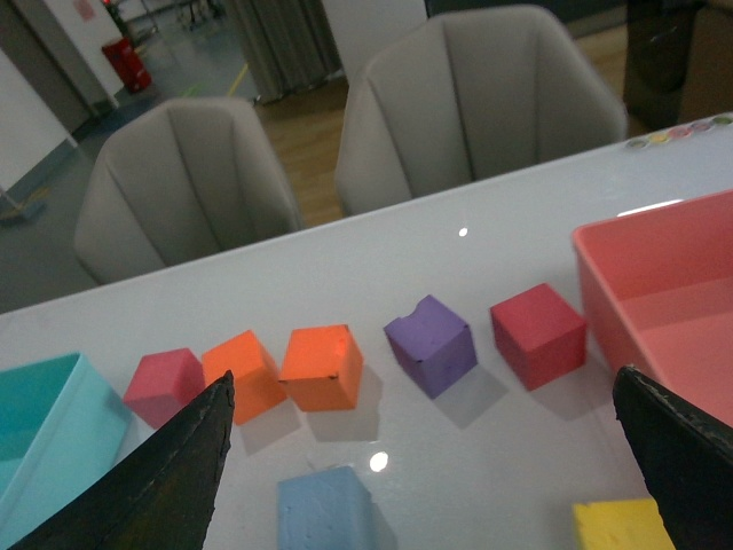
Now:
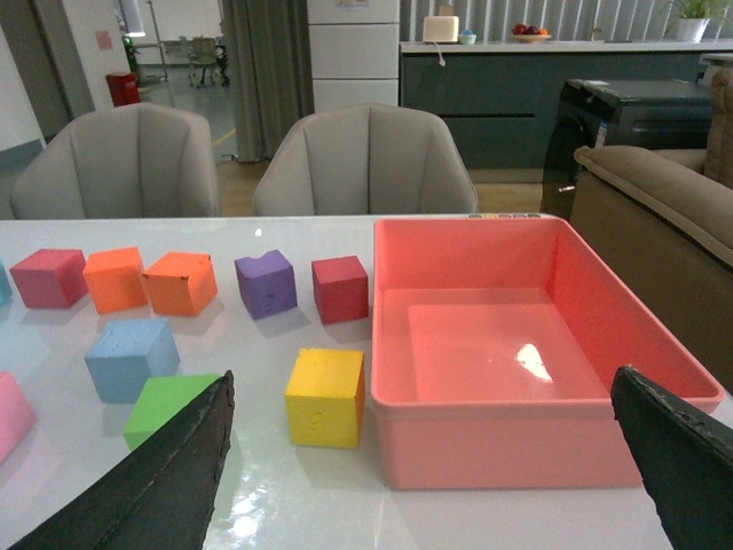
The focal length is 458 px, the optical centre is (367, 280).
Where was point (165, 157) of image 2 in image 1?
[217, 162]
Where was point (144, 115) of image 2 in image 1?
[176, 116]
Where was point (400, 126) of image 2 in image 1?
[490, 37]
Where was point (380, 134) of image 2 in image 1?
[466, 55]
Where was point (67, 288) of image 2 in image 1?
hidden
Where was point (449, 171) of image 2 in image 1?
[576, 83]
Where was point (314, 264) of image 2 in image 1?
[495, 310]
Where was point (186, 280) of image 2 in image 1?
[336, 378]
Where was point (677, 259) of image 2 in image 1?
out of view
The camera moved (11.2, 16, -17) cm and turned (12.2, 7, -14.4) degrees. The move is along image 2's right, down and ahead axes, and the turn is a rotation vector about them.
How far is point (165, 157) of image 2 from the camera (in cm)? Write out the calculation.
In image 1: (217, 162)
Lens distortion: small
Without the rotation = (217, 162) rotated by (-12.2, -7, 14.4) degrees = (183, 218)
Shift in y = 218 - 157 = 61 px
Pixels from centre = 218 - 280 = -62 px
Depth = (focal length × move down - pixels from centre × move ahead) / shift = (458 × 16 - (-62) × (-17)) / 61 = (7328 - 1054) / 61 = 6274 / 61 = 102.9 cm
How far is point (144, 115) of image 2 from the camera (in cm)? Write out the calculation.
In image 1: (176, 116)
Lens distortion: small
Without the rotation = (176, 116) rotated by (-12.2, -7, 14.4) degrees = (157, 165)
Shift in y = 165 - 115 = 50 px
Pixels from centre = 165 - 280 = -115 px
Depth = (focal length × move down - pixels from centre × move ahead) / shift = (458 × 16 - (-115) × (-17)) / 50 = (7328 - 1955) / 50 = 5373 / 50 = 107.5 cm
